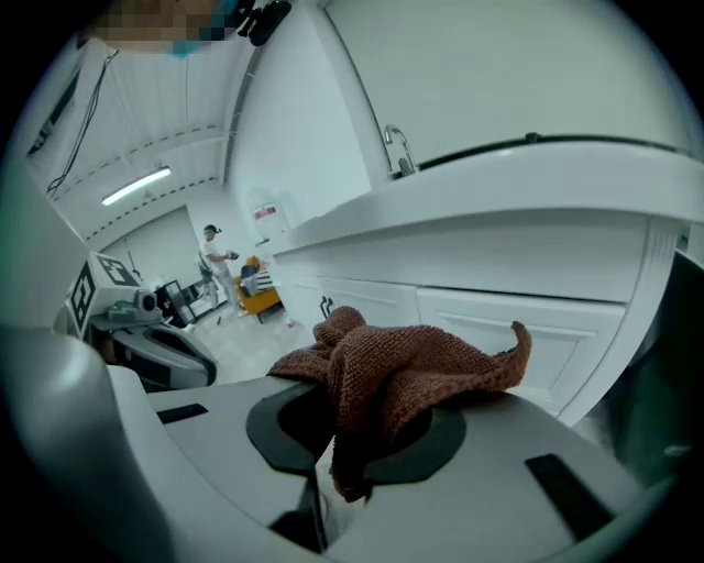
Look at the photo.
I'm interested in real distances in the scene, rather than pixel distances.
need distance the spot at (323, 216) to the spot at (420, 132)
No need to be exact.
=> Roughly 76 cm.
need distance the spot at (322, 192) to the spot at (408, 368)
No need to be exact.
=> Roughly 111 cm.
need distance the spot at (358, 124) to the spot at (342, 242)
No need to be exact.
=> Roughly 78 cm.
